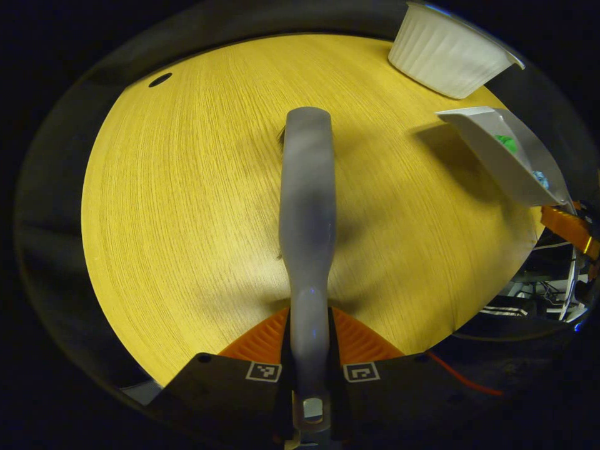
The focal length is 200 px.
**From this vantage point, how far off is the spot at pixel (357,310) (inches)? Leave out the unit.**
5

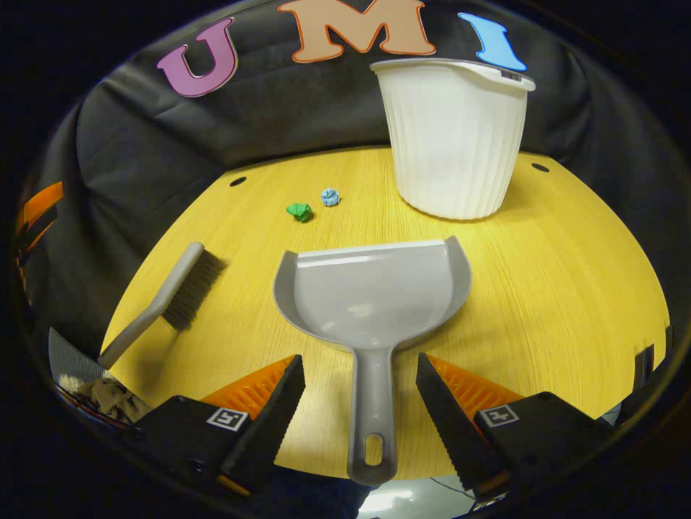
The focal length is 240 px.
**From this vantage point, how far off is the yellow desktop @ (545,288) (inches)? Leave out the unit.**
8

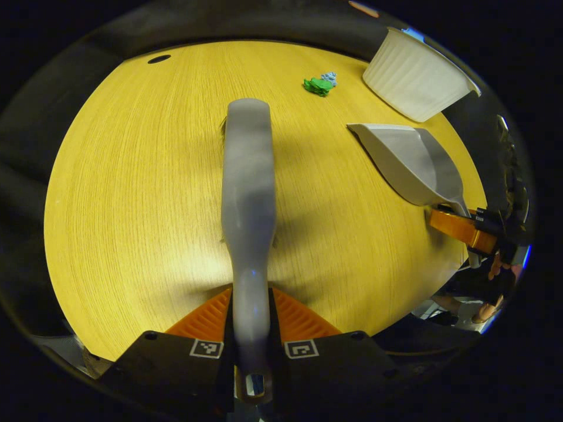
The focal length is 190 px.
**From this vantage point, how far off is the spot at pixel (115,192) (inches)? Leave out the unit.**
5

